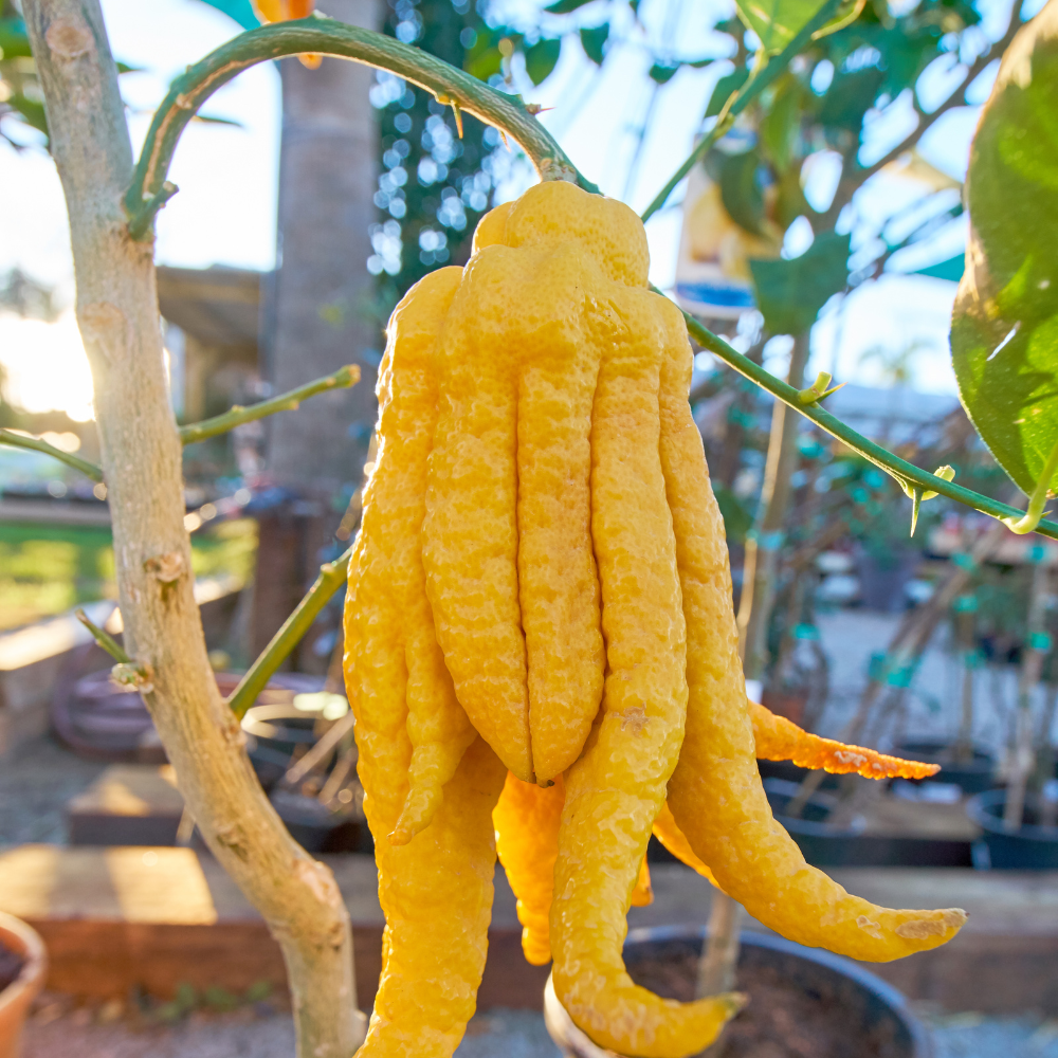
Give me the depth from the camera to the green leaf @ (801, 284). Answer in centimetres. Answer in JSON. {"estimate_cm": 47.1}
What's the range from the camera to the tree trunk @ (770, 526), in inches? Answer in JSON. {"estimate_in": 27.0}
